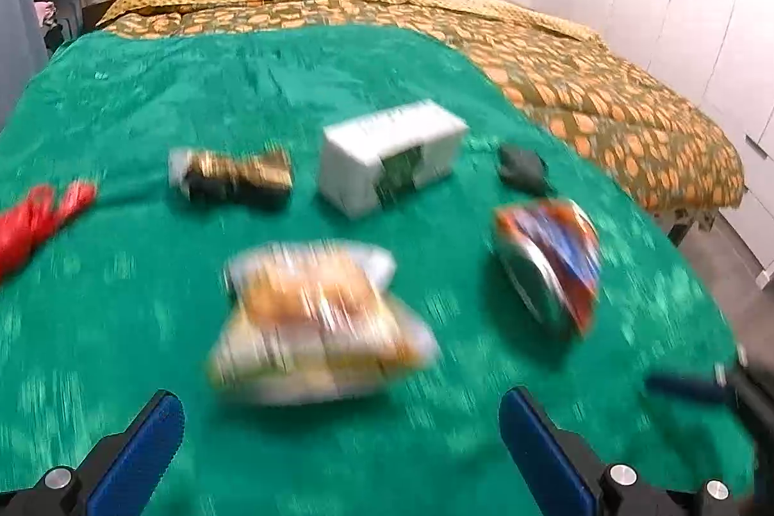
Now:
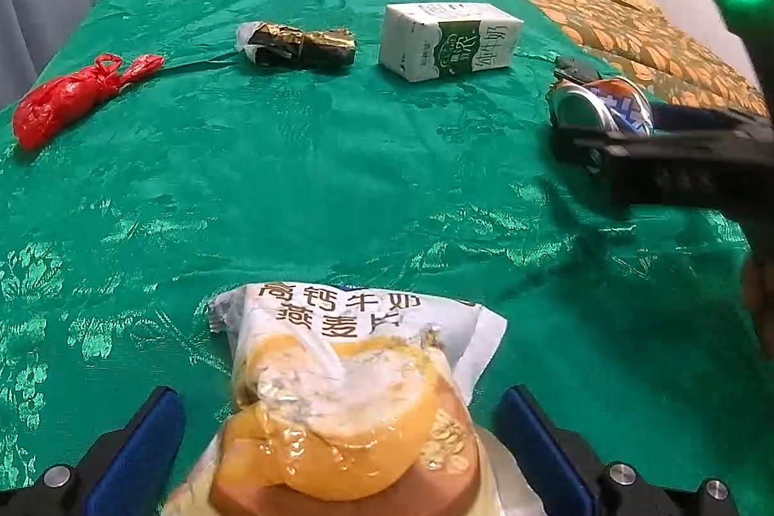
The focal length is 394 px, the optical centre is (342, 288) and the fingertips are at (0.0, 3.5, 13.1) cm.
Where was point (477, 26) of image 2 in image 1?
[419, 149]
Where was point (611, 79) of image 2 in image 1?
[556, 186]
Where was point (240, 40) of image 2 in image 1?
[171, 174]
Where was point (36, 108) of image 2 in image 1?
out of view
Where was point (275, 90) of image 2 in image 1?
[210, 239]
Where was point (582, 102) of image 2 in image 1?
[529, 266]
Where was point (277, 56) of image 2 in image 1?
[212, 196]
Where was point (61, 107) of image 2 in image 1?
out of view
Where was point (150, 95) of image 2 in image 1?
[86, 236]
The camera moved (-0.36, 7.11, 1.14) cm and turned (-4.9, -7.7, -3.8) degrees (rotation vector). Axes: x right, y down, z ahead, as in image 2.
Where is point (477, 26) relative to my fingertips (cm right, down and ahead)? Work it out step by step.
Same point in image 1: (419, 149)
Lens distortion: too large to triangulate
Depth by eye: about 21.9 cm
Right of the camera: about 9.4 cm
Down from the camera: about -18.3 cm
Offset = (right, down, depth) - fingertips = (9.4, -18.3, 21.9) - (0.0, 3.5, 13.1) = (9.4, -21.8, 8.8) cm
Between the fingers? no
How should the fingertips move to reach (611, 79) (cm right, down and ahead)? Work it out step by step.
Same point in image 1: (556, 186)
Lens distortion: too large to triangulate
Depth by eye: about 17.6 cm
Right of the camera: about 16.7 cm
Down from the camera: about -13.0 cm
Offset = (right, down, depth) - fingertips = (16.7, -13.0, 17.6) - (0.0, 3.5, 13.1) = (16.7, -16.5, 4.5) cm
Between the fingers? no
